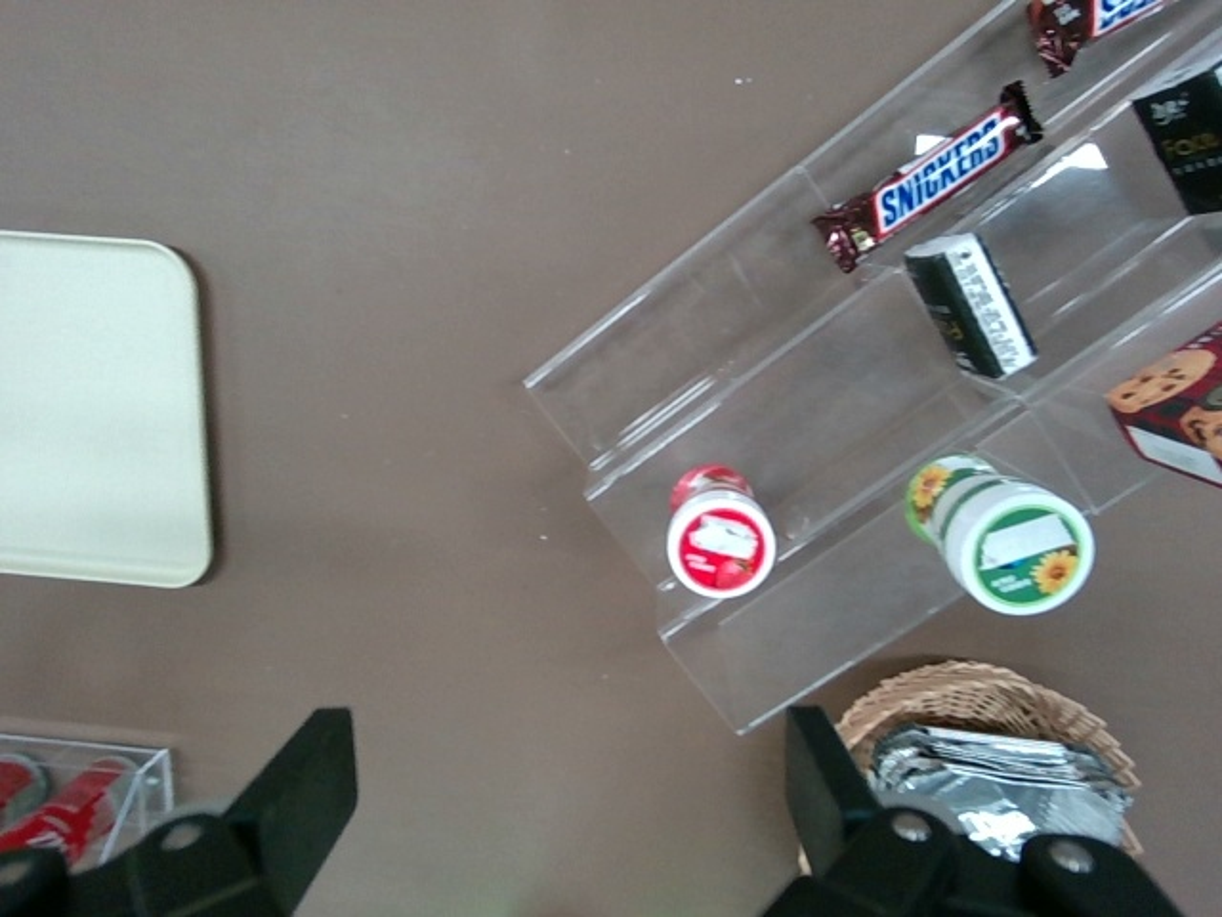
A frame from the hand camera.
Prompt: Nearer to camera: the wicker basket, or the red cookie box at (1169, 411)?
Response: red cookie box

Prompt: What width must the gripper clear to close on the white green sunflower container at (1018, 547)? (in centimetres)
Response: 5.2

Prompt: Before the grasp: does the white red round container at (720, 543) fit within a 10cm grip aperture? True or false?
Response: True.

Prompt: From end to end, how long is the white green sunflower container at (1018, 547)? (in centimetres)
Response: 9.3

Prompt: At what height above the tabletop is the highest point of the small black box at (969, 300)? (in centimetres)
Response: 14.1

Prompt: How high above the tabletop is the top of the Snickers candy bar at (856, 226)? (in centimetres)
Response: 4.9

